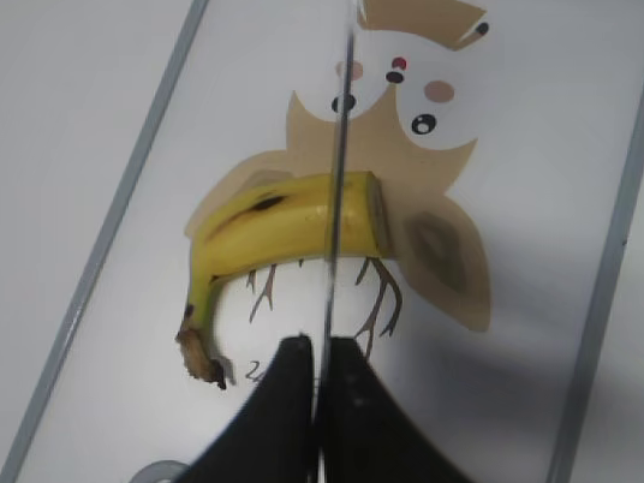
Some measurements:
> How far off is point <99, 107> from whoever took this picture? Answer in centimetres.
29.5
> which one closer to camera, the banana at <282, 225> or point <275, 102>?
banana at <282, 225>
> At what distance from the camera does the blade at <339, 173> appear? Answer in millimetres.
260
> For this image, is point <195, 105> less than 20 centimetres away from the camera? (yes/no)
no
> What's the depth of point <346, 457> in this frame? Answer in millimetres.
79
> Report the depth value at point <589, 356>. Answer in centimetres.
24.6
